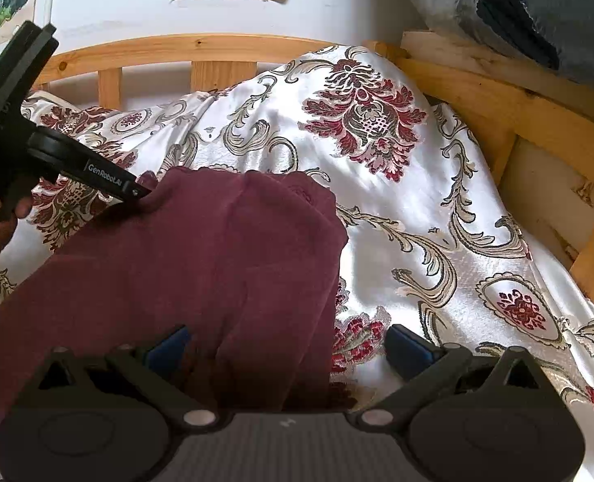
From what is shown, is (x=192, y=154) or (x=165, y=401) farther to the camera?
(x=192, y=154)

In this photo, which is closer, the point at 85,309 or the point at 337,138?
the point at 85,309

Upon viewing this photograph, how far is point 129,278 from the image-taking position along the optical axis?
149 mm

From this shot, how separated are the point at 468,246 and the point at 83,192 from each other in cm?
40.1

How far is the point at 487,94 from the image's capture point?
0.282m

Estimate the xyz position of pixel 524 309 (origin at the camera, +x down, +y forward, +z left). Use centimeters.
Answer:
(4.5, 16.5, -16.1)

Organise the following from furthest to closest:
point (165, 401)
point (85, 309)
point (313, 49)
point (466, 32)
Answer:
1. point (313, 49)
2. point (466, 32)
3. point (85, 309)
4. point (165, 401)

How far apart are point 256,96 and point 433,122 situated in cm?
24.2

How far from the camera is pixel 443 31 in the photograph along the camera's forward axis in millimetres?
334

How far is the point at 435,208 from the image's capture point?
0.280 m

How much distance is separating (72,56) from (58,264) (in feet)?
1.715

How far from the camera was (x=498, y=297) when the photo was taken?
18.2 centimetres

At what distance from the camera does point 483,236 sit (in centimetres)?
23.2

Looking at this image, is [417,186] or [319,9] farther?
[319,9]

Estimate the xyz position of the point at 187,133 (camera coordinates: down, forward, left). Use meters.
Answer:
(-0.137, 0.348, 0.136)

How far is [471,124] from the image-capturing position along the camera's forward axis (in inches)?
12.63

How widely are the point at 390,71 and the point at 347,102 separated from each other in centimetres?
10.8

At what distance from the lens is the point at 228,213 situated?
7.40 inches

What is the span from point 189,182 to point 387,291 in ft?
0.539

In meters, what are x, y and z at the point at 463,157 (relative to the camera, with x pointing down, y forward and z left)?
(-0.094, 0.290, -0.183)

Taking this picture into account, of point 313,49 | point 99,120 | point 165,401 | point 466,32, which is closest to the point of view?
point 165,401

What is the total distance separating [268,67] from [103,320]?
0.512 m

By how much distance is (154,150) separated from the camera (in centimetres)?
32.5
